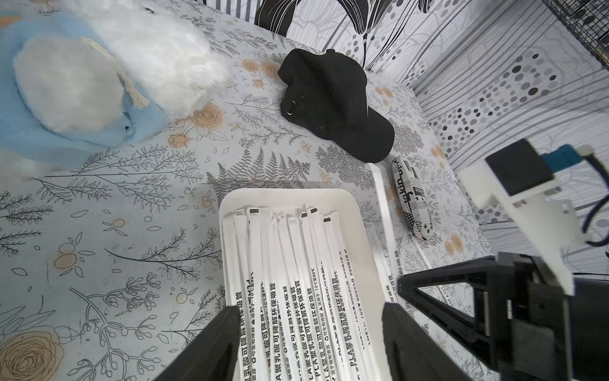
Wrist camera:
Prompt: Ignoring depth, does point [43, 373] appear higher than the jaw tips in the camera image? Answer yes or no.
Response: No.

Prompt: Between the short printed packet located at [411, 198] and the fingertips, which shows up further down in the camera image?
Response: In the camera image, the fingertips appear further down.

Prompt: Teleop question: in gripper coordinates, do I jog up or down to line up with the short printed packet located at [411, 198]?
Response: It's down in the gripper's frame.

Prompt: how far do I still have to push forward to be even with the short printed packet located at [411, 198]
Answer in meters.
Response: Around 0.283 meters to go.

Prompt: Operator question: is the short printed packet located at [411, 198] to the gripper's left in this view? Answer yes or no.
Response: no

